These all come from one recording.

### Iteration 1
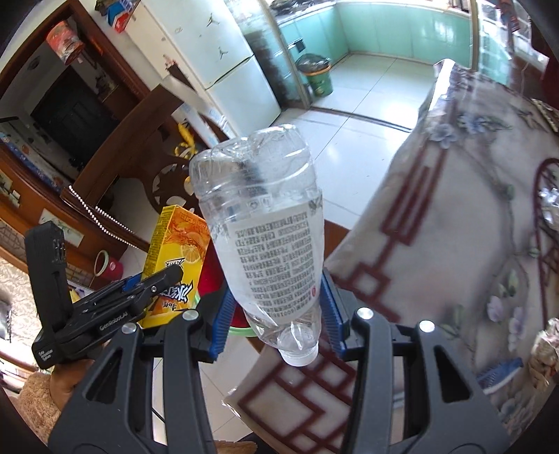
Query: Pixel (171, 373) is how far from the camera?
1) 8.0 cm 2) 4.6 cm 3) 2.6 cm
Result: 2)
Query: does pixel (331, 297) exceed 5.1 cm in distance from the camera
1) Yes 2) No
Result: 1)
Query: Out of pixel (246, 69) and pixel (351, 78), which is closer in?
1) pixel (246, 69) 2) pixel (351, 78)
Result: 1)
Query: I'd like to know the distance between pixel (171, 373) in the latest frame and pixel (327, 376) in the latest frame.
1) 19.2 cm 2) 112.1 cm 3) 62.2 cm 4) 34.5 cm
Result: 1)

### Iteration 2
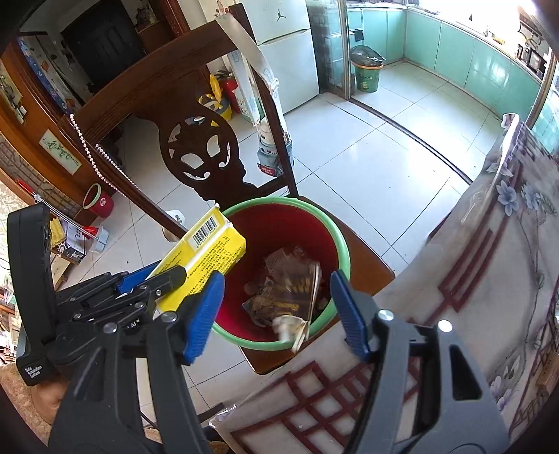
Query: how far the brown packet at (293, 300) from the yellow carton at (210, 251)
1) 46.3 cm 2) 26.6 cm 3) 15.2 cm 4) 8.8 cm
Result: 2)
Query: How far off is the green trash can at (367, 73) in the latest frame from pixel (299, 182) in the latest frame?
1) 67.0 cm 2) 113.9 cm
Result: 2)
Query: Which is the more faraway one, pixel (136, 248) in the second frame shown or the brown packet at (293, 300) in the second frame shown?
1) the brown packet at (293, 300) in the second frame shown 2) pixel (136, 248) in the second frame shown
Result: 2)
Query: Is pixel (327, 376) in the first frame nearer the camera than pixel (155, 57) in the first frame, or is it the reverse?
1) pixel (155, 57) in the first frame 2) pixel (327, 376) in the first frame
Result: 2)
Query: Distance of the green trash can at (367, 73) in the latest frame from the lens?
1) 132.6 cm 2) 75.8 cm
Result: 1)
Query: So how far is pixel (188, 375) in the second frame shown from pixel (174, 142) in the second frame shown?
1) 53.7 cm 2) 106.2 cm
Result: 2)
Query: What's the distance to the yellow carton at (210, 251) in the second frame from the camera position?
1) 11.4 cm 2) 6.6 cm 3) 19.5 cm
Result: 3)
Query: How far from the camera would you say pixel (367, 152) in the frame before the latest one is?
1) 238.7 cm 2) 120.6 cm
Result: 2)
